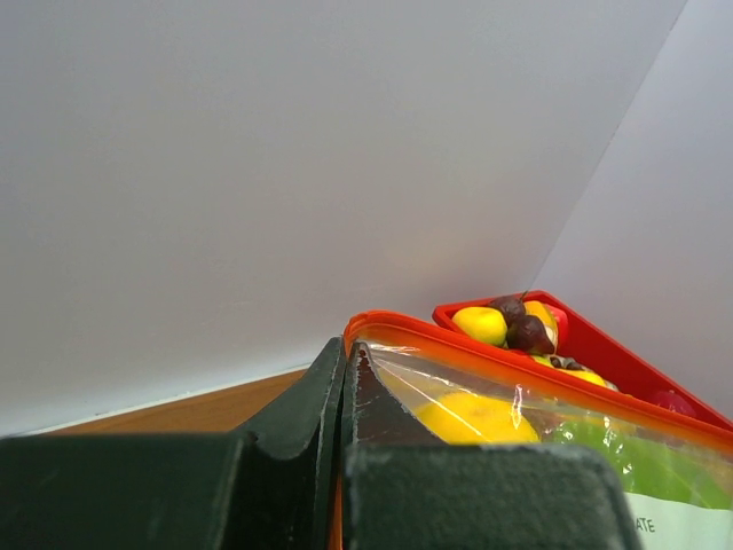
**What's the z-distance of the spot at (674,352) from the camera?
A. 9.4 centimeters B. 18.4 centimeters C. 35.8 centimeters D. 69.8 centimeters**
D

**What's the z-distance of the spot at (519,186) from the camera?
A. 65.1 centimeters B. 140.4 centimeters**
A

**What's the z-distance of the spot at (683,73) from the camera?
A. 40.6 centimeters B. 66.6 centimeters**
B

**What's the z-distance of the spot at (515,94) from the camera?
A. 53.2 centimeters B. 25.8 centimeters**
A

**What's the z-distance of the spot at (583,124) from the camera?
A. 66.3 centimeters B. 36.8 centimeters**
A

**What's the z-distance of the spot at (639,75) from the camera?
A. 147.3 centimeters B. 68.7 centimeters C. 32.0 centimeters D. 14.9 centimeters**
B

